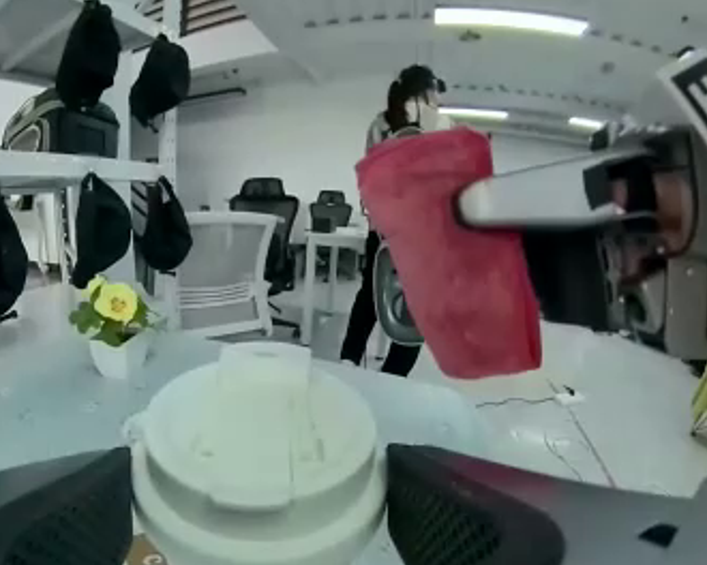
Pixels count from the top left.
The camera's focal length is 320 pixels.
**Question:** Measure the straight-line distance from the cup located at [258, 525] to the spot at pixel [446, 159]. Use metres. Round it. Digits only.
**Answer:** 0.18

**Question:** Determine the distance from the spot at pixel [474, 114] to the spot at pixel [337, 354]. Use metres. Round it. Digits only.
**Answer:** 4.47

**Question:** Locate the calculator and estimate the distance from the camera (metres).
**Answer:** no calculator visible

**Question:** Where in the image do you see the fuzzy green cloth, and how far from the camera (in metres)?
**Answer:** not in this picture

